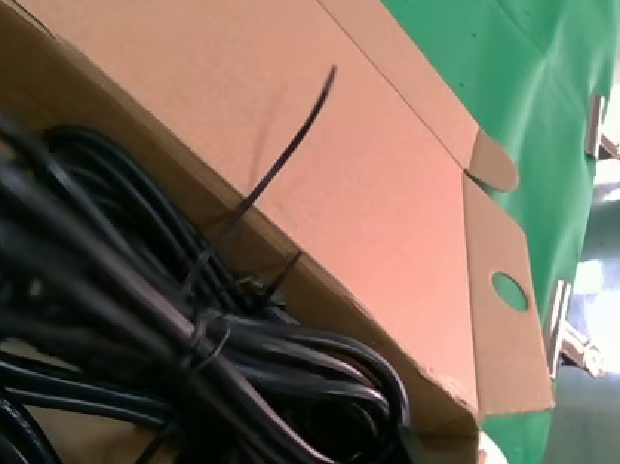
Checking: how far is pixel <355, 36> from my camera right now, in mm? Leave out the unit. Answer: 326
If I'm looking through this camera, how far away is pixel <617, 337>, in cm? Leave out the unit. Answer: 237.9
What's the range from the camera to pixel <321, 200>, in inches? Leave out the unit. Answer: 8.9
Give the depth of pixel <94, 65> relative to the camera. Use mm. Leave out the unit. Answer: 167
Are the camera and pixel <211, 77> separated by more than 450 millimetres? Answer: no
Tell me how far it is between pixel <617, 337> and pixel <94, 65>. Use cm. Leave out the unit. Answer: 261.2
